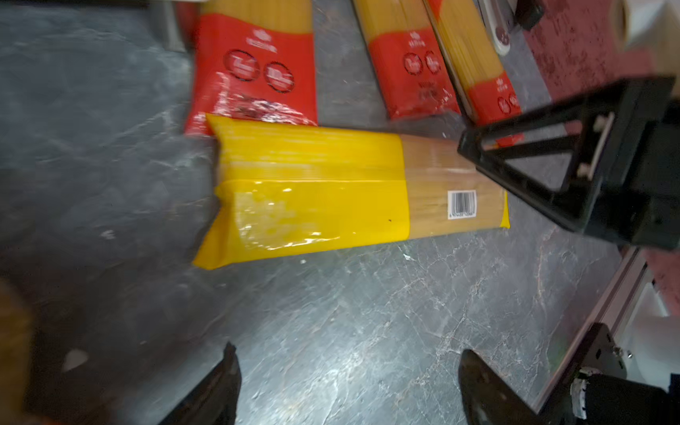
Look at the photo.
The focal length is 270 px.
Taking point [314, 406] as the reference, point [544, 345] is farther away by 109 mm.
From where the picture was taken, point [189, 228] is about 172 mm away.
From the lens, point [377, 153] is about 209 mm away.
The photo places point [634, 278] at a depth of 408 mm.
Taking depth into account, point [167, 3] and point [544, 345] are 431 mm apart.
